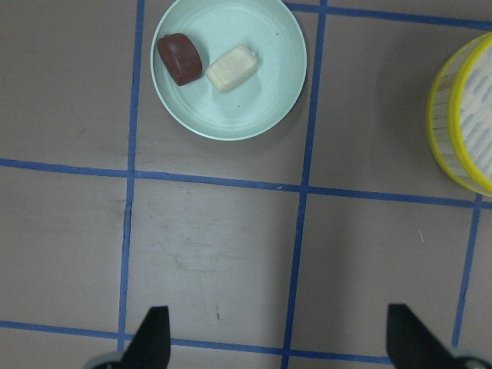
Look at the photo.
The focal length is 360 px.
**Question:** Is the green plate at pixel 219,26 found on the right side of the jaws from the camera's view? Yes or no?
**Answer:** No

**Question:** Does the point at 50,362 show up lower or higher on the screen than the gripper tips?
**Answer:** Lower

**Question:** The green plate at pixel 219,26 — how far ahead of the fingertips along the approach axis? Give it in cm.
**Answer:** 33.5cm

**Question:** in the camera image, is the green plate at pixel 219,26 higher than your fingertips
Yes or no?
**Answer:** Yes

